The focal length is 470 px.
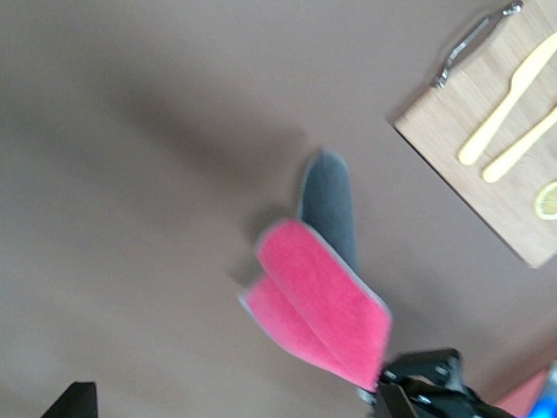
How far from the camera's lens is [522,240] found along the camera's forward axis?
677 mm

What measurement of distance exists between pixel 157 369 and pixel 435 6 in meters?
0.588

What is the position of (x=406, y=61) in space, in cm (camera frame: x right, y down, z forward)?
(13.9, -16.0, 51.8)

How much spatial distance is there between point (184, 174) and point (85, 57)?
0.516 feet

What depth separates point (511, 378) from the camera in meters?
0.841

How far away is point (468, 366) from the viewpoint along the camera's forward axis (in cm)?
80.3

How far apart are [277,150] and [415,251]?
0.832 feet

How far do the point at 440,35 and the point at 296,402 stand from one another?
58.7 centimetres

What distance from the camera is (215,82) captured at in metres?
0.491

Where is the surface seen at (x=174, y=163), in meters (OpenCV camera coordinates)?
(-0.116, -0.050, 0.528)

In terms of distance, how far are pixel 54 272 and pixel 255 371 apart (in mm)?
328

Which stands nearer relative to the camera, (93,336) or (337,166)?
(337,166)

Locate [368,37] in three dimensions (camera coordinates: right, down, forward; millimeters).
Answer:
(94, -180, 497)

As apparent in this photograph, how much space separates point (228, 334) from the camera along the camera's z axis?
66.8cm

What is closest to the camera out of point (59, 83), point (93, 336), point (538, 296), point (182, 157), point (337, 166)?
point (59, 83)

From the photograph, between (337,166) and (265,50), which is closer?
(265,50)

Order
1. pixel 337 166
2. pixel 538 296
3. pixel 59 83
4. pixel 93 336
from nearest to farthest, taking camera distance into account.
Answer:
pixel 59 83
pixel 337 166
pixel 93 336
pixel 538 296

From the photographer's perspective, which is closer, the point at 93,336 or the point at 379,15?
the point at 379,15

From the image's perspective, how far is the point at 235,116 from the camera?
51.3 cm

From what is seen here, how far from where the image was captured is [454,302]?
0.718 metres

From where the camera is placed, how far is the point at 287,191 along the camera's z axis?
1.873ft

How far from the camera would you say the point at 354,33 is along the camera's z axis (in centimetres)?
49.2

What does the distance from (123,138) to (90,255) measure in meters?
0.158
